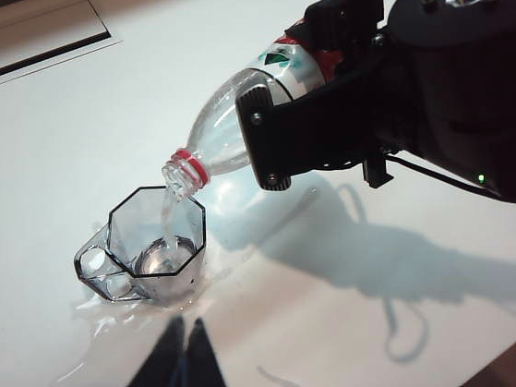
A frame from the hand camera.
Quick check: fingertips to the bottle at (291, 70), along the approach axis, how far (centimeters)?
roughly 21.0 centimeters
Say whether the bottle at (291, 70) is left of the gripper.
no
